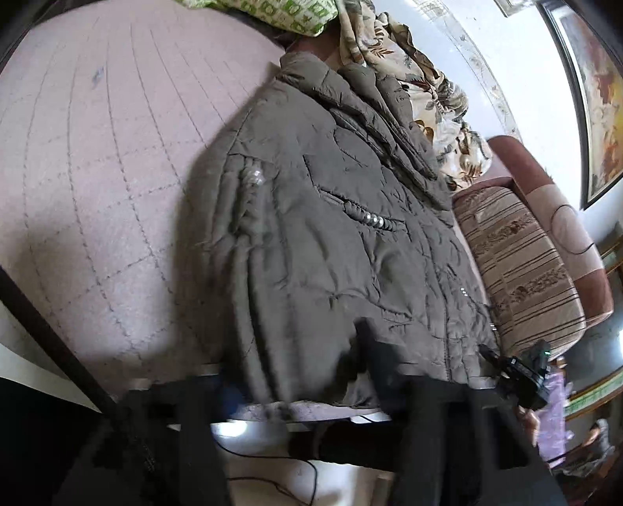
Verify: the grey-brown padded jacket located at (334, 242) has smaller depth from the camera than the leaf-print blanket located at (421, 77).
Yes
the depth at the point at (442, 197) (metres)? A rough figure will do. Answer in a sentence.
The camera is separated from the point at (442, 197) by 0.43 m.
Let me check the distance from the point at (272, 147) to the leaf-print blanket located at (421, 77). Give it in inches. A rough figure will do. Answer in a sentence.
Measured point to point, the point at (272, 147) and the leaf-print blanket located at (421, 77) are 30 in apart.
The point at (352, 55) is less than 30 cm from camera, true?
No
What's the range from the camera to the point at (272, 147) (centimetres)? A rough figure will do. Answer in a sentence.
The distance between the lens and the point at (272, 147) is 16 cm.
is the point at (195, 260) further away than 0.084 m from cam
Yes
